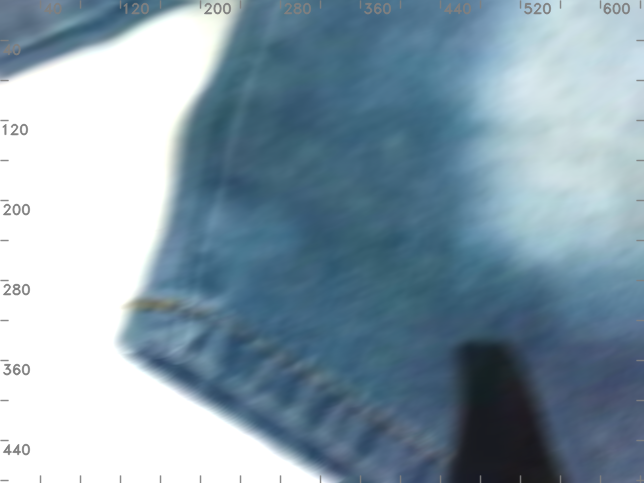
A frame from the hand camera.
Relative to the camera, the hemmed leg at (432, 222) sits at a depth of 261 mm.
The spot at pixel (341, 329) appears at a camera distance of 270 mm.
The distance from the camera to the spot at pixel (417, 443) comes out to 277 mm.
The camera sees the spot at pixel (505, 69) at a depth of 254 mm.
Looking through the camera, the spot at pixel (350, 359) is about 272 mm away.
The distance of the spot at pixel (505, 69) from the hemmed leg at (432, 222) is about 51 mm.
